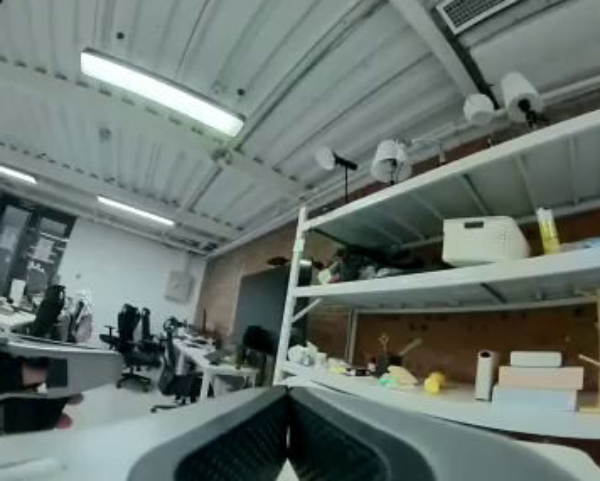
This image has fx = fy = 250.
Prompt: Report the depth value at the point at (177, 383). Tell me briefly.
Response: The depth of the point at (177, 383) is 2.14m.

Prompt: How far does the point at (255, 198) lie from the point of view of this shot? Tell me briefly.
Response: From where the picture was taken, the point at (255, 198) is about 3.38m away.

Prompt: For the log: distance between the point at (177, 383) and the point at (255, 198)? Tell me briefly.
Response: The distance separating the point at (177, 383) and the point at (255, 198) is roughly 2.43m.

